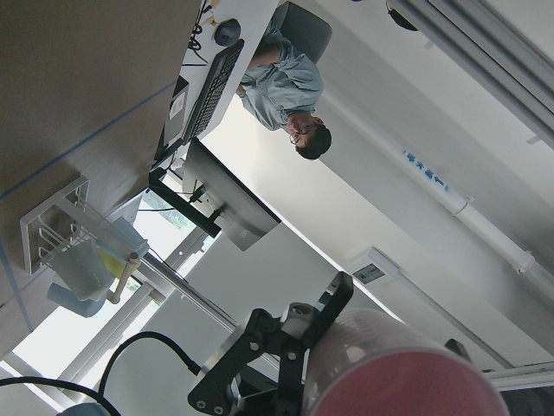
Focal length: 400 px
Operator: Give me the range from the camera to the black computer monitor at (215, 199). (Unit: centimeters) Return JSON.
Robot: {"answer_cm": 121.7}
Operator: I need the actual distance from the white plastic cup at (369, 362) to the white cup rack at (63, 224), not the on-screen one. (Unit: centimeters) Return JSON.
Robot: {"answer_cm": 73.7}
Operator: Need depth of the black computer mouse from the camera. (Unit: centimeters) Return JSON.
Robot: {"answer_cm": 105.3}
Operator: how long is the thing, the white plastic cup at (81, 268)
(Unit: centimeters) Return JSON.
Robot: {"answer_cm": 9.8}
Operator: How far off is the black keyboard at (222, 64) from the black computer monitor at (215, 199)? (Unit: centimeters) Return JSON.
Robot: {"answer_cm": 41.2}
